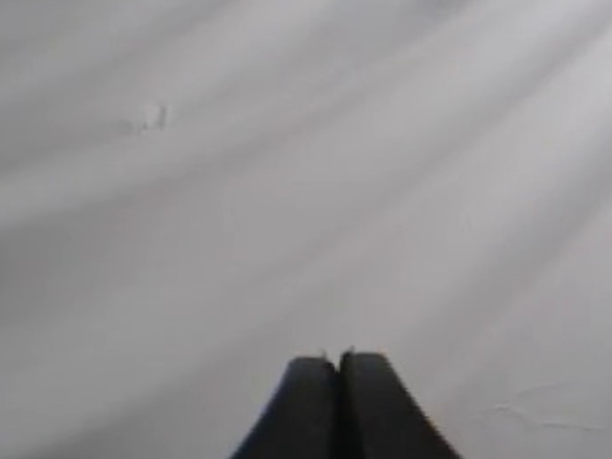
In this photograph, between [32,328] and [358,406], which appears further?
[32,328]

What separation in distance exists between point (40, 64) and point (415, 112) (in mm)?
337

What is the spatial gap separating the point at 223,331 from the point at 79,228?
0.159m

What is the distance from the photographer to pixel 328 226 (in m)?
0.789

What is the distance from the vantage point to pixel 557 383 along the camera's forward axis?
0.797 metres

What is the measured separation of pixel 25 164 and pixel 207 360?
0.241 meters

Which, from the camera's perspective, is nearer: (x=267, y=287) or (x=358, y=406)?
(x=358, y=406)

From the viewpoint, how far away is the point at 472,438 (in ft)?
2.633

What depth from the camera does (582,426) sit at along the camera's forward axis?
0.805 metres

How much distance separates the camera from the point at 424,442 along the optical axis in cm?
9.1

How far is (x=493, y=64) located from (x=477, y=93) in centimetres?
2.8

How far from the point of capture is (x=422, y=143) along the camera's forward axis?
2.552 feet

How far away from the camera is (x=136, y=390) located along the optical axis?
0.814 metres

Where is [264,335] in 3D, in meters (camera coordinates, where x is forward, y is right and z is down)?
(0.803, -0.038, 0.097)

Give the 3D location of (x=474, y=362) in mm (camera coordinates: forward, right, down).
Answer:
(795, 153, 121)

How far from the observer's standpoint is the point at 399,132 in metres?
0.777

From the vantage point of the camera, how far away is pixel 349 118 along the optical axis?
77.7 centimetres

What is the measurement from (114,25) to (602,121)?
440 mm

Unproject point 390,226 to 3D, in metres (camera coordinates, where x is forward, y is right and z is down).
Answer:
(0.787, 0.076, -0.002)

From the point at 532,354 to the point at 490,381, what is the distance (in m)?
0.046
